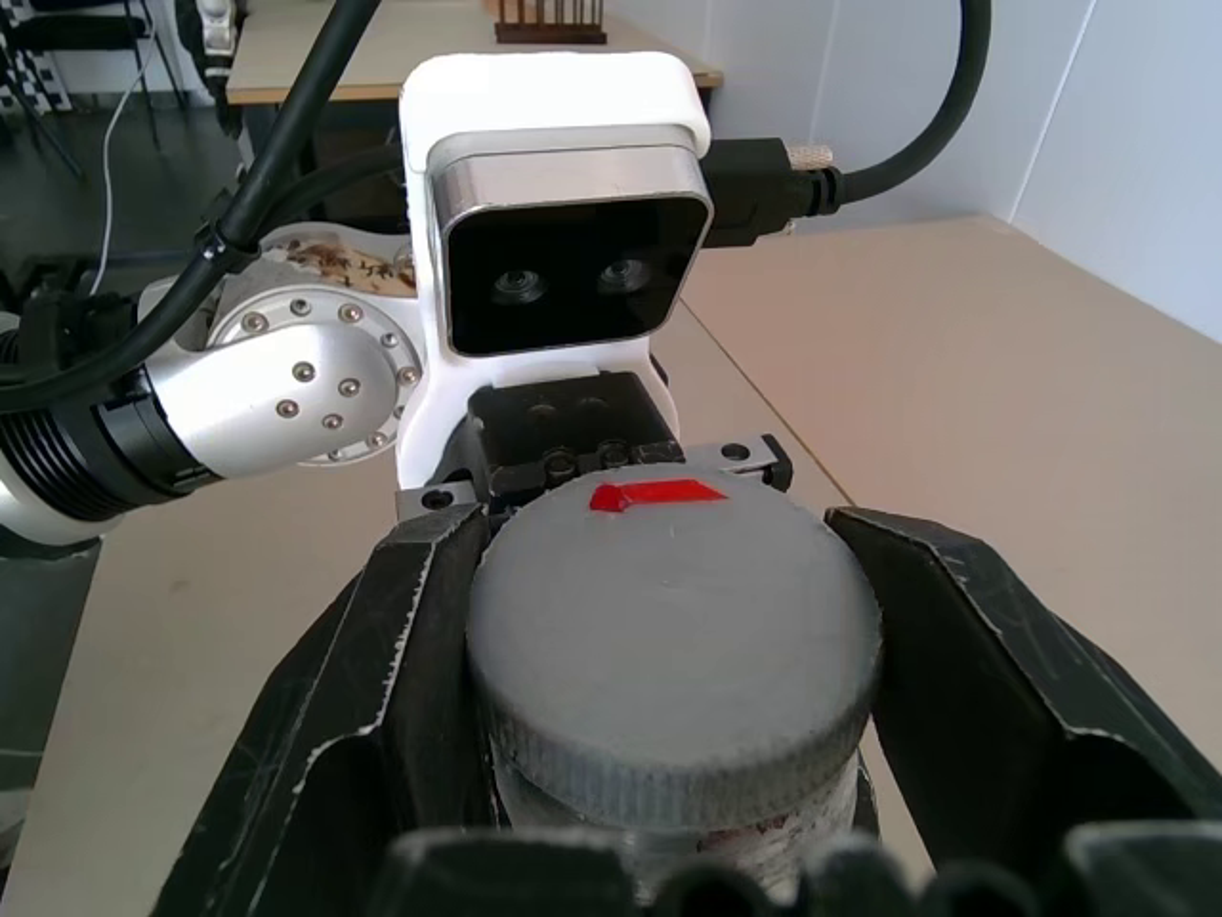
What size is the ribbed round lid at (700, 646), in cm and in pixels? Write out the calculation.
Real size ≈ 4.3 cm
Opposite edges: (470, 646), (879, 646)
Size in the image = 879 - 470 = 409 px
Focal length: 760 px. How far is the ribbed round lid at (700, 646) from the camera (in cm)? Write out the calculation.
Distance = focal length · real size / size in the image = 760 · 4.3 / 409 = 8.0 cm
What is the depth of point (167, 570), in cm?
37.1
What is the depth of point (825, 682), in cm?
7.4
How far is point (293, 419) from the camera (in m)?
0.193
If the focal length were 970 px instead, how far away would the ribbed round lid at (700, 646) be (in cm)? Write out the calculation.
Distance = focal length · real size / size in the image = 970 · 4.3 / 409 = 10.2 cm
